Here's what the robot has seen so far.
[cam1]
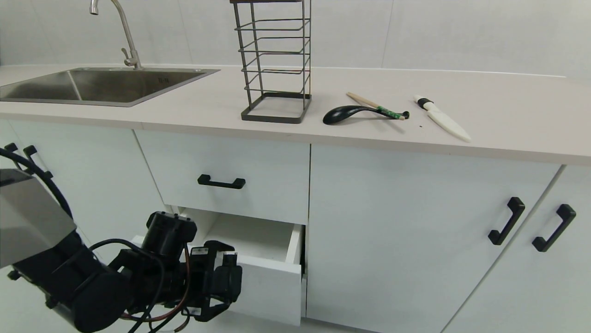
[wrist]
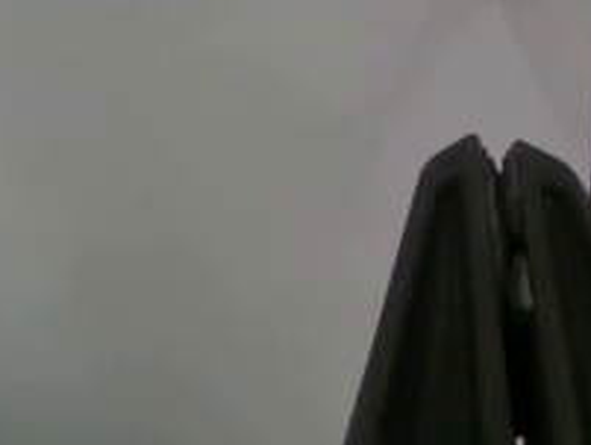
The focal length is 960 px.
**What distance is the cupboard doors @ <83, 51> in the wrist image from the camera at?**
roughly 41.0 cm

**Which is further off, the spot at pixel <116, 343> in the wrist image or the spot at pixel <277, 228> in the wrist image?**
the spot at pixel <116, 343> in the wrist image

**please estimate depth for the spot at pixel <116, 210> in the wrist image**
roughly 46.7 cm

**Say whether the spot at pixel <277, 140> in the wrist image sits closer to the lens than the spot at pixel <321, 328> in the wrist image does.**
yes

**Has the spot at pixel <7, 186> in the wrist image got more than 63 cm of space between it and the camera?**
no

